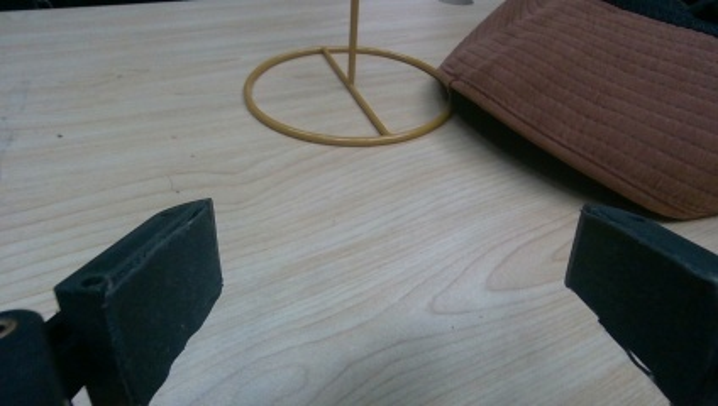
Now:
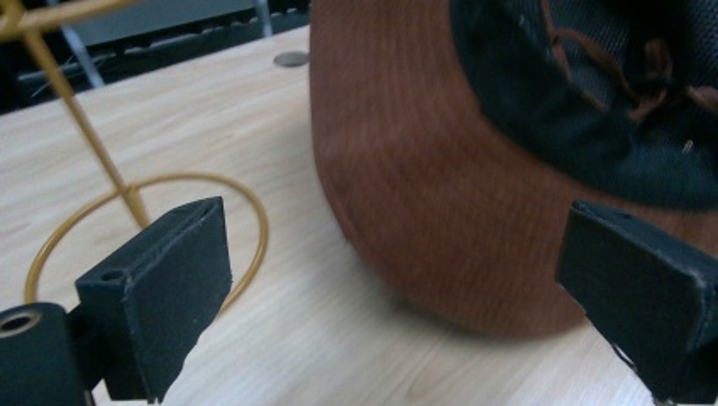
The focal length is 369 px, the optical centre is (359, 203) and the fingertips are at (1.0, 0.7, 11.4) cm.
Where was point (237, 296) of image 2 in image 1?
[428, 132]
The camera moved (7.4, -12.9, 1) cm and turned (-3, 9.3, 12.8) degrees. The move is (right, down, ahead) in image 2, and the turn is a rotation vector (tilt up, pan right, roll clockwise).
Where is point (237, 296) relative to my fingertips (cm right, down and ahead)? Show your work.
In image 1: (428, 132)
Lens distortion: small
Without the rotation = (428, 132) rotated by (3, -9.3, -12.8) degrees = (349, 106)
Disparity in y = 106 - 296 = -190 px
Pixels from centre = 106 - 203 = -97 px
Depth = (focal length · move down - pixels from centre · move ahead) / disparity = (369 · (-12.9) - (-97) · 1) / (-190) = (-4760.1 - (-97)) / (-190) = -4663.1 / (-190) = 24.5 cm
Right of the camera = (x - centre x) · depth / focal length = (237 - 359) · 24.5 / 369 = -8.1 cm
Down from the camera = (y - centre y) · depth / focal length = (296 - 203) · 24.5 / 369 = 6.2 cm
From the fingertips = (right, down, depth) - fingertips = (-8.1, 6.2, 24.5) - (1.0, 0.7, 11.4) = (-9.1, 5.5, 13.1) cm
Is that point where the fingertips would close? no
